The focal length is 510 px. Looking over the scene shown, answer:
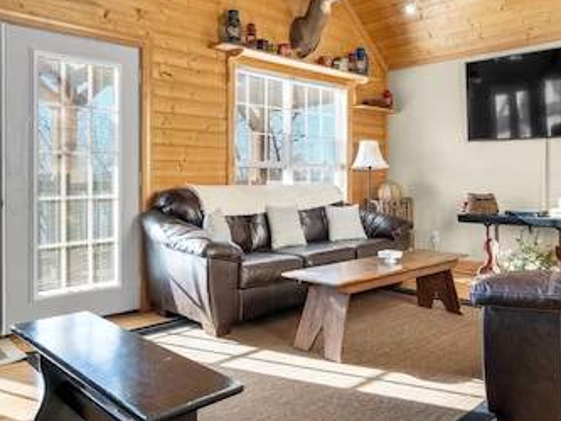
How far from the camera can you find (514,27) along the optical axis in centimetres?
498

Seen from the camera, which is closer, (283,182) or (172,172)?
(172,172)

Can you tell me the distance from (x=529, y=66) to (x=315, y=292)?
136 inches

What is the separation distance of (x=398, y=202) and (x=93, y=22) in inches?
142

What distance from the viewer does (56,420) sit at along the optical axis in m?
2.13

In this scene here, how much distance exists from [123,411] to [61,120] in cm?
278

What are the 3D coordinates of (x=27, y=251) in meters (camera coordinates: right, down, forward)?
(-1.70, 0.27, 3.61)

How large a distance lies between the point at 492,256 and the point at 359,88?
250 cm

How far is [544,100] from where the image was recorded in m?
4.84

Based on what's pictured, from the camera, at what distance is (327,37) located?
5.62 meters

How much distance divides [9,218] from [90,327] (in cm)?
175

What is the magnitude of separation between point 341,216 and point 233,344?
6.26 feet

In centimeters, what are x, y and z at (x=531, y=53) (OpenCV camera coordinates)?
(249, -156, 489)

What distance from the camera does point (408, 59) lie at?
19.7ft

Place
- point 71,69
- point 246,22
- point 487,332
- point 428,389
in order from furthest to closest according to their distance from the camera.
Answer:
point 246,22, point 71,69, point 428,389, point 487,332

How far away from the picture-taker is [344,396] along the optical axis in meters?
2.48

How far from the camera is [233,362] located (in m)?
2.98

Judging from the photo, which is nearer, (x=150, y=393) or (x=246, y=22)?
(x=150, y=393)

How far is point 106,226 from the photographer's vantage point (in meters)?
4.02

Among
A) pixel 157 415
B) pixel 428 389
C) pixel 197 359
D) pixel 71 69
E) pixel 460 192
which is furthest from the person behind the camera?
pixel 460 192

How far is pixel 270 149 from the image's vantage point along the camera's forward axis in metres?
5.24

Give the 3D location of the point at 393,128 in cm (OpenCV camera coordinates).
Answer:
(142, -103, 632)

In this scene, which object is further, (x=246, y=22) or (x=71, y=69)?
(x=246, y=22)
